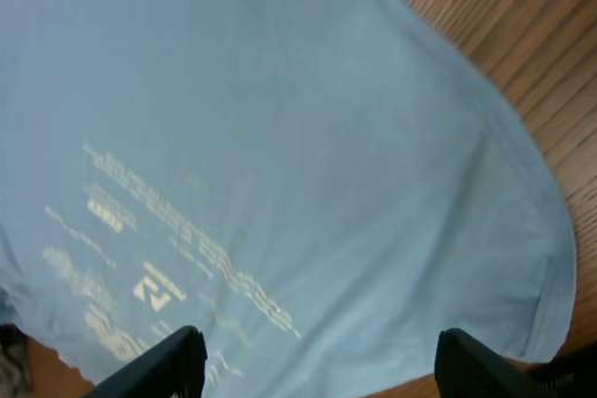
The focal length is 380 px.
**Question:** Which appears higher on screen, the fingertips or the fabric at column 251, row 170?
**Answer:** the fabric at column 251, row 170

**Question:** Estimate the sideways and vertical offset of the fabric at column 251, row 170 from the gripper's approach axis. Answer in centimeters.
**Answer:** 5.4 left, 2.3 down

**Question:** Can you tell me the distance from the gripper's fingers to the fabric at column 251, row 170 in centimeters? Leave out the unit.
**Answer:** 21.3

